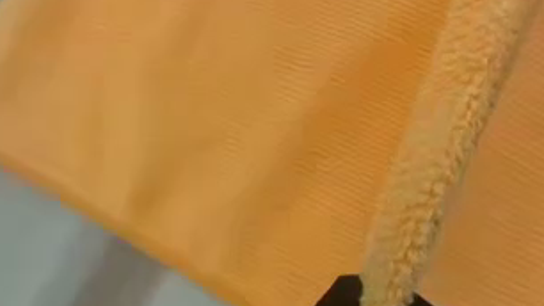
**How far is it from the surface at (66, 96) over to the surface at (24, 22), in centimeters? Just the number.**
3.8

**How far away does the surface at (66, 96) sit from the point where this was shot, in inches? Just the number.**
9.0

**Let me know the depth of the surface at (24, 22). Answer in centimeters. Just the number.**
23.9

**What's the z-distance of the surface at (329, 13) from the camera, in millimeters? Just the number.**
197

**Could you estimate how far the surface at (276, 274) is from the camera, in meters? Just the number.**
0.190

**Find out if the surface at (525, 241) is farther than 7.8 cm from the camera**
yep

